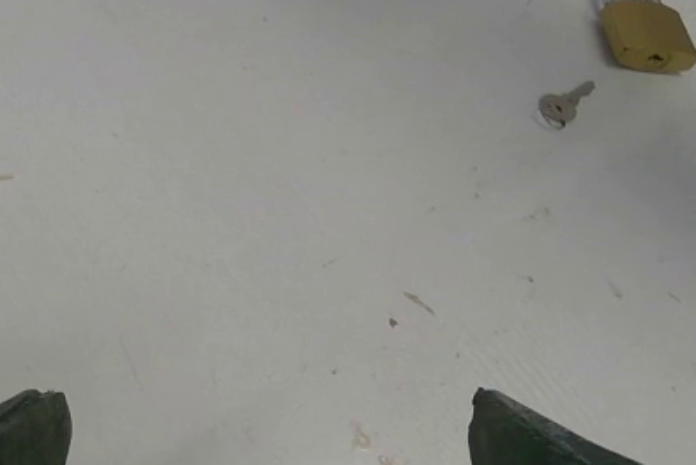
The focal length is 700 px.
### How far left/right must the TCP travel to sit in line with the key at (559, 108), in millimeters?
I need to move sideways to line up with the key at (559, 108), and the move is 153 millimeters right.

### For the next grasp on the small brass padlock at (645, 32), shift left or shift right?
Relative to the end effector, the small brass padlock at (645, 32) falls on the right.

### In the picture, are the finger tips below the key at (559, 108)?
Yes.

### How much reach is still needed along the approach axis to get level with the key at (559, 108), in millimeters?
Projected onto the approach axis, the distance from the fingertips to the key at (559, 108) comes to 240 millimeters.

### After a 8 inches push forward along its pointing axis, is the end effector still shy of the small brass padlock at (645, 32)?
yes

